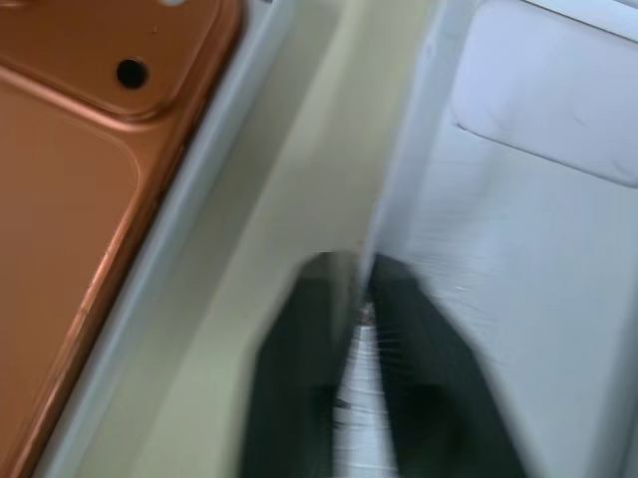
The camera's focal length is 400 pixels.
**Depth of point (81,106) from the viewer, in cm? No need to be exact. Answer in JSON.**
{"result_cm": 9}

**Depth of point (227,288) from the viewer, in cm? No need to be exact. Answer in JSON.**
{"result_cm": 11}

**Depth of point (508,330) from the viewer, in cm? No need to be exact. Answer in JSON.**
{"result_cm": 11}

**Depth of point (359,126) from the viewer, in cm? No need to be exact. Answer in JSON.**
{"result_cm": 12}

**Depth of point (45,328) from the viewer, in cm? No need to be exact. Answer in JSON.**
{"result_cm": 8}

